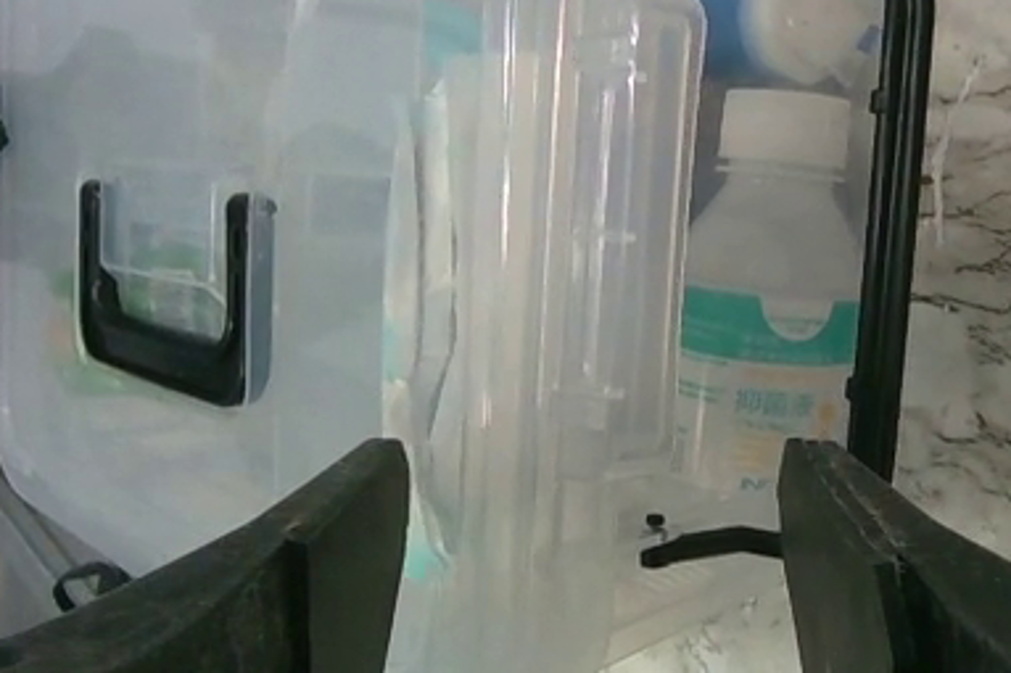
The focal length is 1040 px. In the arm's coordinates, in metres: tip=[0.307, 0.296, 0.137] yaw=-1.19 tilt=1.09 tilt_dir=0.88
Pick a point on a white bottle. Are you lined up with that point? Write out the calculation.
White bottle: pixel (769, 312)
Where the gripper would land if lowered straight down: (593, 456)
Error right in the picture: about -0.021 m (as if seen from straight overhead; perspective puts the point's pixel right of the landing spot)
Error up in the picture: about 0.022 m
Picture right, in the arm's axes = (cos(yaw), sin(yaw)) = (cos(-1.19), sin(-1.19)) = (0.372, -0.928)
Picture up, in the arm's axes = (-sin(yaw), cos(yaw)) = (0.928, 0.372)
Move = error right * picture right + error up * picture up = -0.021 * (0.372, -0.928) + 0.022 * (0.928, 0.372) = (0.013, 0.028) m
Goal = tip + move = (0.307, 0.296) + (0.013, 0.028) = (0.320, 0.324) m
Length of the move = sqrt(0.013^2 + 0.028^2) = 0.031 m
Lined up (within 0.02 m)? 0.031 >= 0.02, so no
